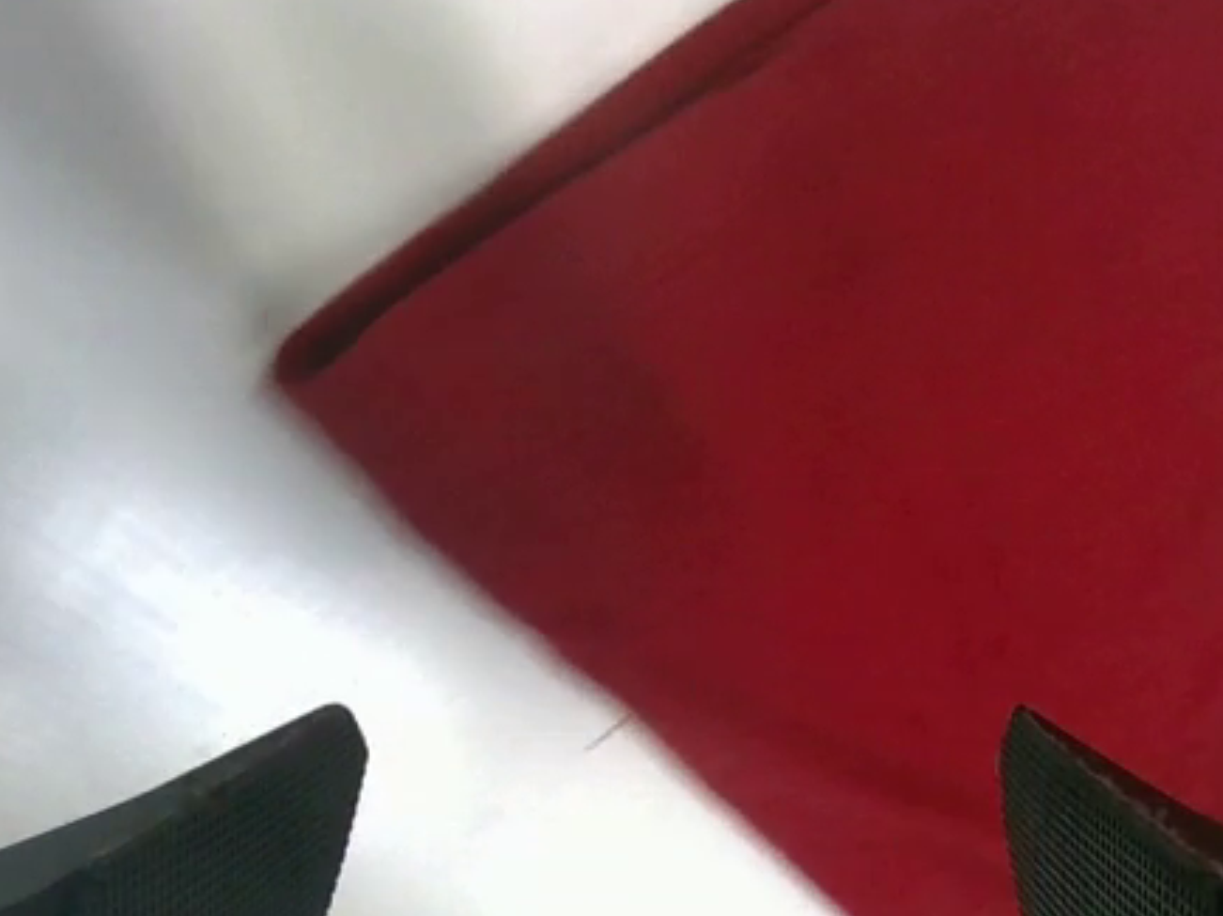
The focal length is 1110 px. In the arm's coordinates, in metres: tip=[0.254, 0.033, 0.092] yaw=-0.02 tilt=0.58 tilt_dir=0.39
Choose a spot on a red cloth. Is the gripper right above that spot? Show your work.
Red cloth: at (1072, 319)
Going straight down, the gripper lands at: (463, 456)
Error right in the picture ≈ 0.149 m
Error up in the picture ≈ -0.004 m
Picture right, in the arm's axes = (cos(yaw), sin(yaw)) = (cos(-0.02), sin(-0.02)) = (1.000, -0.020)
Picture up, in the arm's axes = (-sin(yaw), cos(yaw)) = (0.020, 1.000)
Move = error right × picture right + error up × picture up = 0.149 × (1.000, -0.020) + (-0.004) × (0.020, 1.000) = (0.149, -0.007) m
Target = tip + move = (0.254, 0.033) + (0.149, -0.007) = (0.403, 0.026) m
Distance to move = √(0.149² + (-0.007)²) = 0.149 m
Lined up (within 0.02 m)? 0.149 ≥ 0.02, so no
